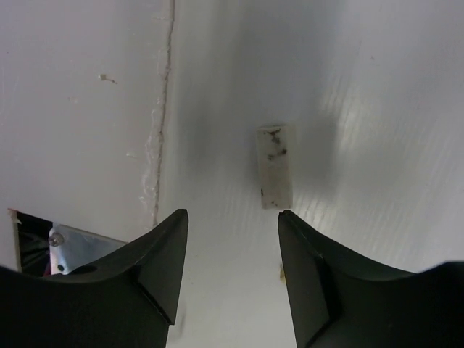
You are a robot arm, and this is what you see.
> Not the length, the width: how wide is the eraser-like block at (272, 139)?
0.020m.
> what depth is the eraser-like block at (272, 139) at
0.180m.
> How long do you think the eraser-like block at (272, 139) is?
0.055m.
